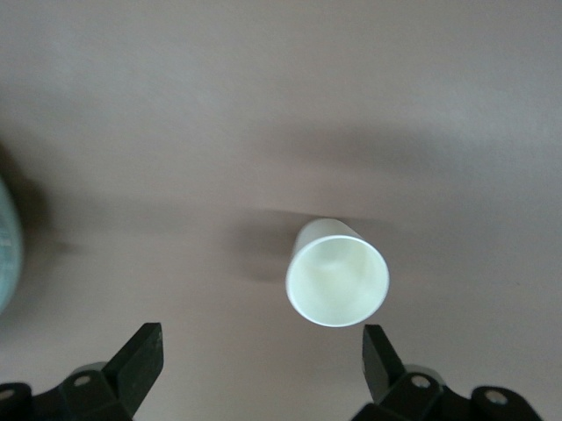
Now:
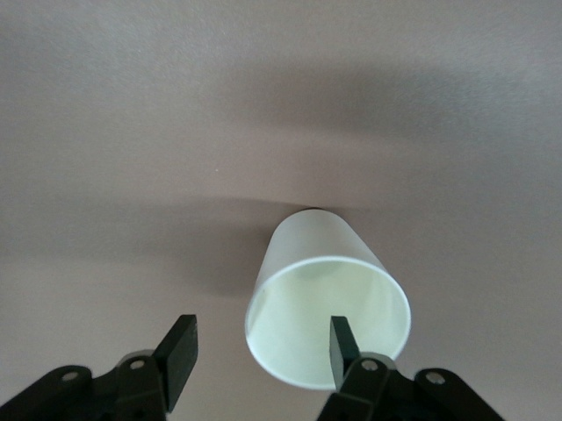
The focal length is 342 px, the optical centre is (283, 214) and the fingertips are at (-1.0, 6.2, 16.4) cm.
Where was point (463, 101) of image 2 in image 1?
[423, 149]
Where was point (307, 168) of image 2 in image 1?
[322, 191]
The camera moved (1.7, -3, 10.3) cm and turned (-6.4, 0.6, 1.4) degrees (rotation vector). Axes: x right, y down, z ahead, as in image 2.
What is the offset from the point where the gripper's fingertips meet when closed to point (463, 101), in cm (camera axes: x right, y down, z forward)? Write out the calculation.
Same point in image 1: (423, 149)
Lens distortion: small
With the camera's turn undone = (423, 149) rotated by (6.4, -0.6, -1.4) degrees = (421, 105)
Disparity in x = 421 − 463 = -42 px
Pixels from centre = 421 − 283 = 138 px
Depth = (focal length × move right − pixels from centre × move ahead) ÷ disparity = (342 × 1.7 − 138 × 10.3) ÷ (-42) = (581.4 − 1421.4) ÷ (-42) = -840 ÷ (-42) = 20.0 cm
Right of the camera = (x − centre x) × depth ÷ focal length = (463 − 283) × 20.0 ÷ 342 = 10.5 cm
Down from the camera = (y − centre y) × depth ÷ focal length = (101 − 214) × 20.0 ÷ 342 = -6.6 cm
From the fingertips = (right, down, depth) − fingertips = (10.5, -6.6, 20.0) − (-1.0, 6.2, 16.4) = (11.5, -12.8, 3.6) cm
Between the fingers? no
